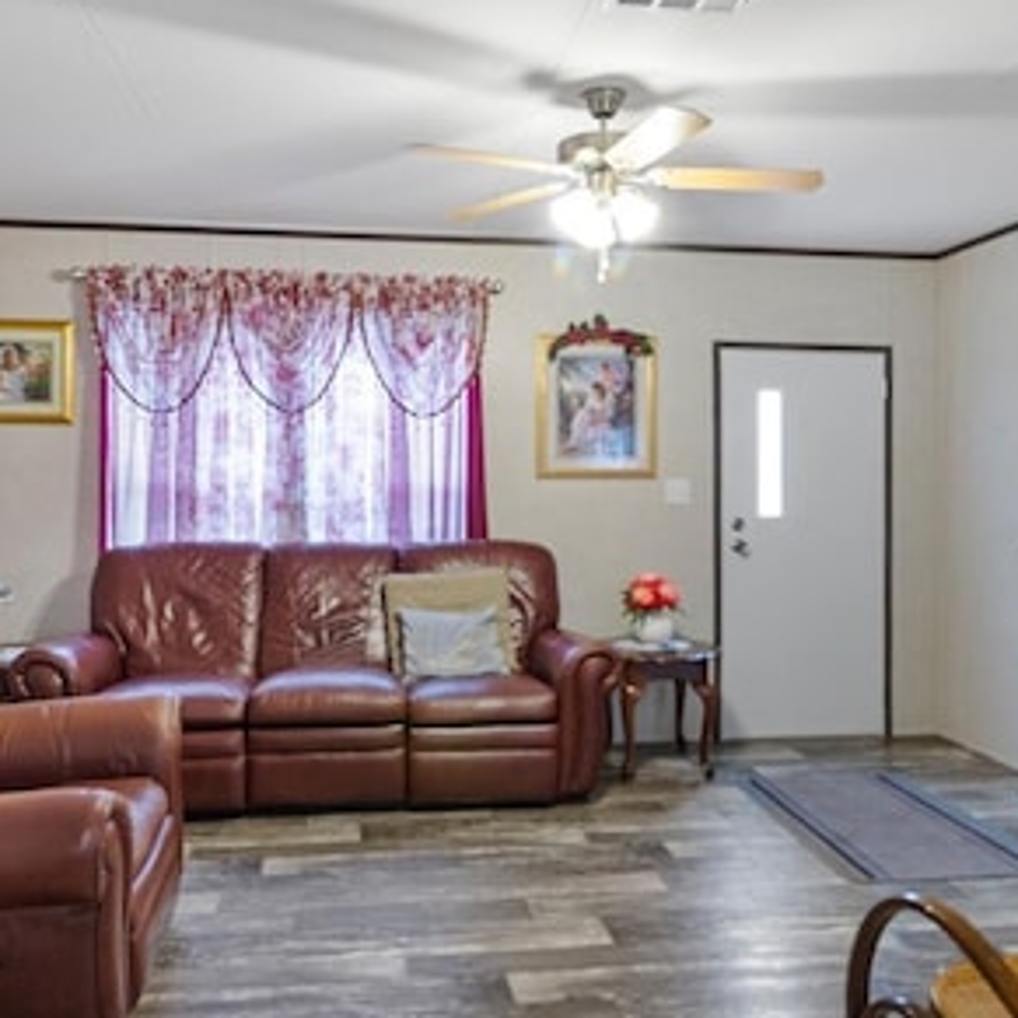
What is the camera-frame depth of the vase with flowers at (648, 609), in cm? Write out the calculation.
Edge pixels: (652, 573), (652, 645)
Physical size across the view ≈ 33.8 cm
Size in the image = 645 - 573 = 72 px
Focal length ≈ 990 px
Distance from the camera = focal length * physical size / size in the image = 990 * 33.8 / 72 = 464.8 cm
